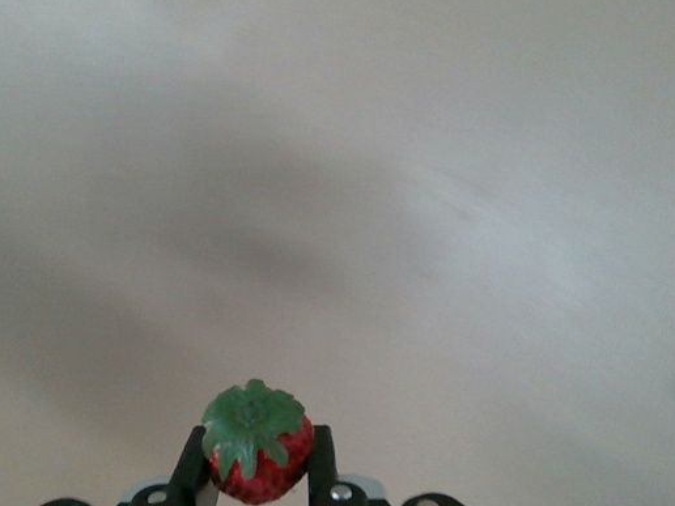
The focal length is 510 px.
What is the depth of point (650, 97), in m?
0.317
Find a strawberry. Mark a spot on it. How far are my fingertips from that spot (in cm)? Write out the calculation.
Where the fingertips would meet: at (261, 451), depth ≈ 16.4 cm
Strawberry: at (255, 441), depth ≈ 13.6 cm
Ahead = object depth − fingertip depth = 13.6 − 16.4 = -2.8 cm
Right of the fingertips ≈ 0.0 cm
Down from the fingertips ≈ -1.3 cm
Straight-line distance = √(ahead² + right² + down²) = √((-2.8)² + 0.0² + (-1.3)²) = 3.1 cm
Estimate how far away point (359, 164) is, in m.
0.353
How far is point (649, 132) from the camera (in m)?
0.321
